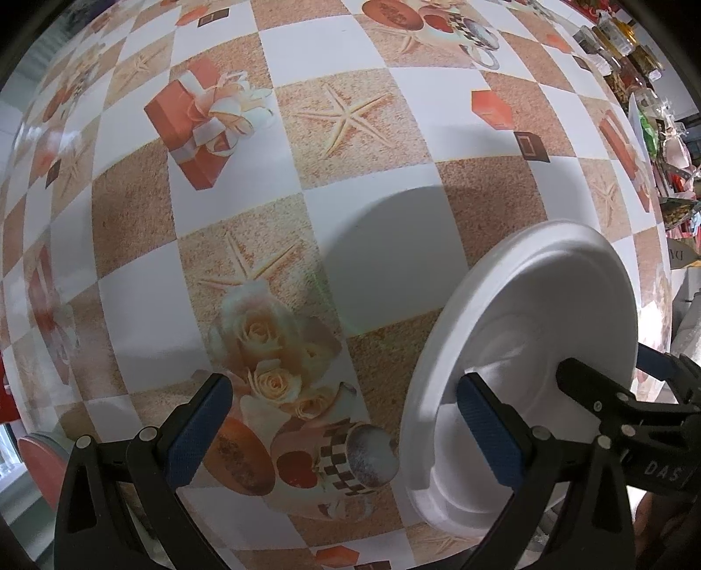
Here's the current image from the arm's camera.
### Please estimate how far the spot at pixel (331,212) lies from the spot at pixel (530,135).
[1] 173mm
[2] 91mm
1

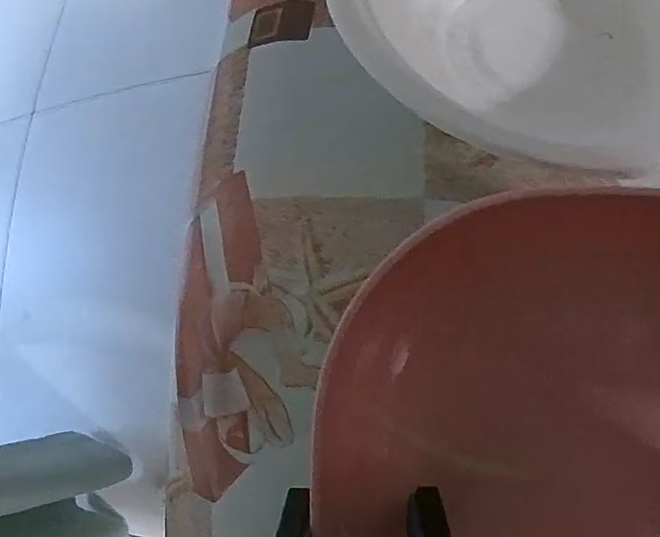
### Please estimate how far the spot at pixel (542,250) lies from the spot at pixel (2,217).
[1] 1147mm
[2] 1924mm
1

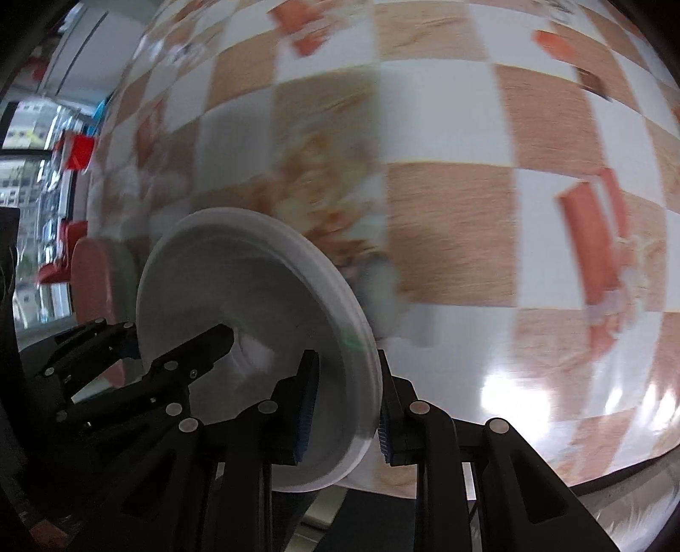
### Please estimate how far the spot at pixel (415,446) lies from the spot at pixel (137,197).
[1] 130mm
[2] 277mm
2

